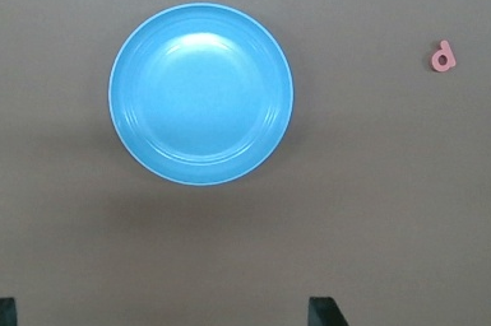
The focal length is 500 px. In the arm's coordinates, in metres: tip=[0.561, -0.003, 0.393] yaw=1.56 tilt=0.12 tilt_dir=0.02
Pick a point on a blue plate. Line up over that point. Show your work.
Blue plate: pixel (200, 84)
Where the gripper would land: (184, 103)
Offset right in the picture: about 0.019 m
Offset up in the picture: about 0.021 m
Picture right, in the arm's axes = (cos(yaw), sin(yaw)) = (cos(1.56), sin(1.56)) = (0.011, 1.000)
Picture up, in the arm's axes = (-sin(yaw), cos(yaw)) = (-1.000, 0.011)
Move = offset right * picture right + offset up * picture up = 0.019 * (0.011, 1.000) + 0.021 * (-1.000, 0.011) = (-0.021, 0.019) m
Target = tip + move = (0.561, -0.003) + (-0.021, 0.019) = (0.540, 0.016) m
Length of the move = sqrt((-0.021)^2 + 0.019^2) = 0.028 m
Lined up to begin with (within 0.02 m)? 0.028 >= 0.02, so no
